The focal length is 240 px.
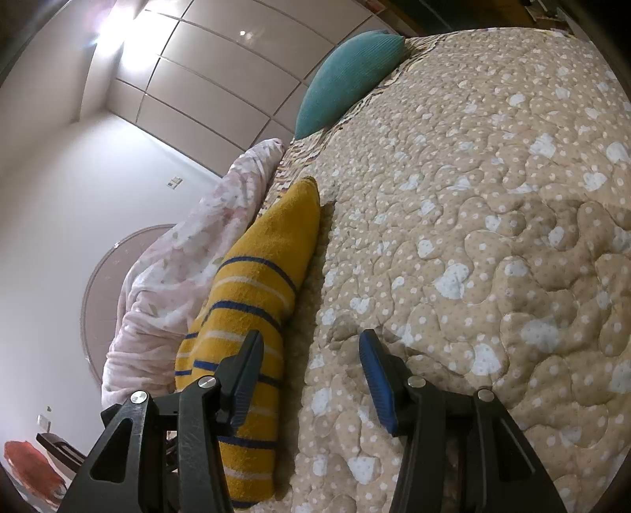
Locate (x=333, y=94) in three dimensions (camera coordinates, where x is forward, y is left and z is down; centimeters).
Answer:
(49.8, -5.8, -45.4)

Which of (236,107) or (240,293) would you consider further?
(236,107)

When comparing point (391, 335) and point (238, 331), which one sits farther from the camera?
point (238, 331)

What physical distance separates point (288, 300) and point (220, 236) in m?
0.638

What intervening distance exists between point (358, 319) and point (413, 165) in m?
0.130

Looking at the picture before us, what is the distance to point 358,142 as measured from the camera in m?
0.309

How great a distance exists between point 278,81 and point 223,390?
214.7 cm

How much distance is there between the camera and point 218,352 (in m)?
0.140

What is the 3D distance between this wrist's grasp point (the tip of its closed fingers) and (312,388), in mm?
35

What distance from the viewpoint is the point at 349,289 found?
0.530 feet

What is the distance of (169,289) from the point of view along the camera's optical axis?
2.052 feet

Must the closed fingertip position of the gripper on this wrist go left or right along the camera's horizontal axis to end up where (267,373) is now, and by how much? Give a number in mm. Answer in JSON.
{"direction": "left", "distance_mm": 28}

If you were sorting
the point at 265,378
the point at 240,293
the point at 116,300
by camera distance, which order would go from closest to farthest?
1. the point at 265,378
2. the point at 240,293
3. the point at 116,300

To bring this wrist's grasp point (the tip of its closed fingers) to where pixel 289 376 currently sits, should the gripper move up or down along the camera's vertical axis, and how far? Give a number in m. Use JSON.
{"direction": "down", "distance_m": 0.038}

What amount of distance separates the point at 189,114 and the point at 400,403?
8.317ft

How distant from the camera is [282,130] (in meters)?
1.863

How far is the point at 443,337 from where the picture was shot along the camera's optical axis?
0.292ft

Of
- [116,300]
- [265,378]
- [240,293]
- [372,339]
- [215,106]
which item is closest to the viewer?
[372,339]

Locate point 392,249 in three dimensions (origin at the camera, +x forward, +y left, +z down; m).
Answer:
(0.145, -0.051, -0.014)

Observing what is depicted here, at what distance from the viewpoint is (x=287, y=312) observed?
0.588 feet

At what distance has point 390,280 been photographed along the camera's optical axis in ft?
0.439

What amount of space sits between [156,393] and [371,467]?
76.5cm

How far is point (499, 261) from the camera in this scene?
8.1 centimetres

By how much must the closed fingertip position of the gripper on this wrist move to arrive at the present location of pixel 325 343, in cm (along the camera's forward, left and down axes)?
(2.1, -0.8, 0.9)

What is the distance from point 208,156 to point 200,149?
11.6 centimetres

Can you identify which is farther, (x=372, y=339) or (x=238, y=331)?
(x=238, y=331)

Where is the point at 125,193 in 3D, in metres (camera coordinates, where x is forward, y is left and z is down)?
(1.512, 1.547, -0.660)
